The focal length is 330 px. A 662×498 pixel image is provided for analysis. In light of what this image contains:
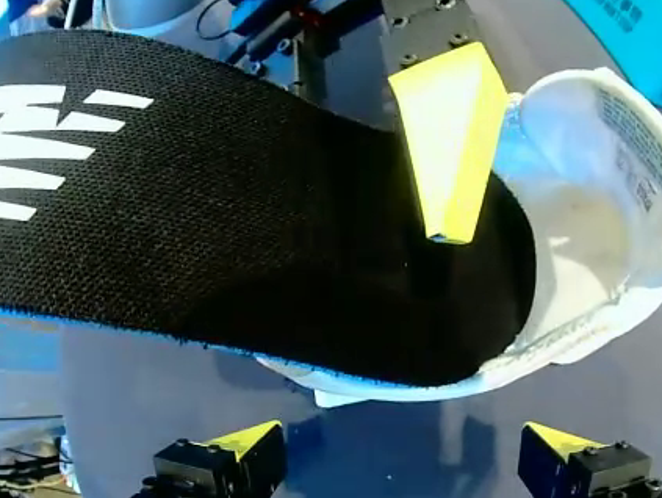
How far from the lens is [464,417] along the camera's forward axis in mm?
164

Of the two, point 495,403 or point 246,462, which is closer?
point 246,462

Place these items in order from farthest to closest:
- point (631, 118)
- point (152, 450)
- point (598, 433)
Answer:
point (152, 450) > point (598, 433) > point (631, 118)

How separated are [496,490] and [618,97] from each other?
0.699 ft

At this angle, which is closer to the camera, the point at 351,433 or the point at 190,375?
the point at 351,433

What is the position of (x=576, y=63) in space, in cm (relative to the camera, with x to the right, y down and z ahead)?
(25.3, -23.1, 25.4)

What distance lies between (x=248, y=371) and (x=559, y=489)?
0.18 meters

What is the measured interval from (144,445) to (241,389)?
105 mm

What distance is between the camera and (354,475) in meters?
0.16

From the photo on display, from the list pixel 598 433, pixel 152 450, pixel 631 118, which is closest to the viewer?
pixel 631 118

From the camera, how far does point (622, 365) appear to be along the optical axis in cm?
15.1

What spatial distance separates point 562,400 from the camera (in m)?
0.15

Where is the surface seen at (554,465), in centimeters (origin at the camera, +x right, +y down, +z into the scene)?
(5.6, 5.5, 5.7)

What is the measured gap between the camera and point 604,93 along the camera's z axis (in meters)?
0.06

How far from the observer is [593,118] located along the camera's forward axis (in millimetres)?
71

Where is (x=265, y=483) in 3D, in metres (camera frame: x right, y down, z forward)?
(-0.025, 0.072, 0.084)

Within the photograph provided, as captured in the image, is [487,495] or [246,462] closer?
[246,462]

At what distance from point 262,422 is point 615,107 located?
0.23 m

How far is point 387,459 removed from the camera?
0.16m

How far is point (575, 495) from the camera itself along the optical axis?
0.04 metres

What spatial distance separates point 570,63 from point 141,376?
1.653ft

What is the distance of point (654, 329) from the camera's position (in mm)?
152

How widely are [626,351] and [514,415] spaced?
103 mm
